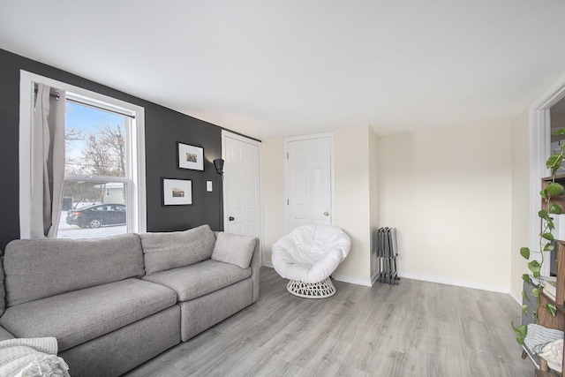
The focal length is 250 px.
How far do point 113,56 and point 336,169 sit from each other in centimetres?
299

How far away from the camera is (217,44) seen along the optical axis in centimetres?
171

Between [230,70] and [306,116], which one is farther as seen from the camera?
[306,116]

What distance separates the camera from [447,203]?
3.68m

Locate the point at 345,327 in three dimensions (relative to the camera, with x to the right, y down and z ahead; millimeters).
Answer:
(603, 1333, 2404)

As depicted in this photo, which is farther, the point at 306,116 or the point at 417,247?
the point at 417,247

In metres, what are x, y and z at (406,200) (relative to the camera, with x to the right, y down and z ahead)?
(1.95, 0.19, 3.95)

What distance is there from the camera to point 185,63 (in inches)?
76.6

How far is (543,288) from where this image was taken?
1.64m

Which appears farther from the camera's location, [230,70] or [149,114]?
[149,114]

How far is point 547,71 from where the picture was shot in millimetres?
2016

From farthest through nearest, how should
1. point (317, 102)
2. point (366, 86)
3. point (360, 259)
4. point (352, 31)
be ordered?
point (360, 259) > point (317, 102) > point (366, 86) > point (352, 31)

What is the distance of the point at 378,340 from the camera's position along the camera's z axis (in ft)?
7.20

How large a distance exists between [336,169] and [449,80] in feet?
6.29

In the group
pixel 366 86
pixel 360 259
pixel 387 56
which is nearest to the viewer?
pixel 387 56

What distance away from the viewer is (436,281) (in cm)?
371

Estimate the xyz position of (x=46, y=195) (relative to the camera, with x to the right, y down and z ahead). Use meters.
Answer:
(-1.88, 0.06, 2.00)

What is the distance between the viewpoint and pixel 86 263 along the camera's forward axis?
2.01m

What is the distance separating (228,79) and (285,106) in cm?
82

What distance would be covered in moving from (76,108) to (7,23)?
86 centimetres

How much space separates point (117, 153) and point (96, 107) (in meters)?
0.46

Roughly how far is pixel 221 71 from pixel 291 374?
2365 mm

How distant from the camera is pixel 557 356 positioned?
4.69 feet
